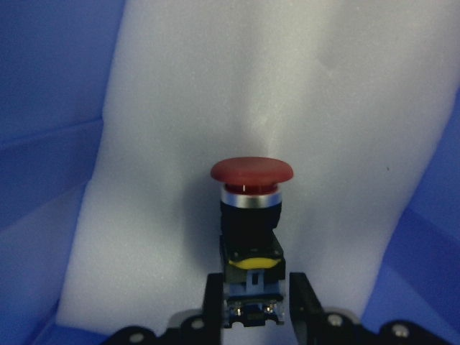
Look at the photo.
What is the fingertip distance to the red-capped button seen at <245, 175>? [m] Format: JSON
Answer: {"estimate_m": 0.060}
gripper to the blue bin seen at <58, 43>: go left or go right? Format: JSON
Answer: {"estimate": "left"}
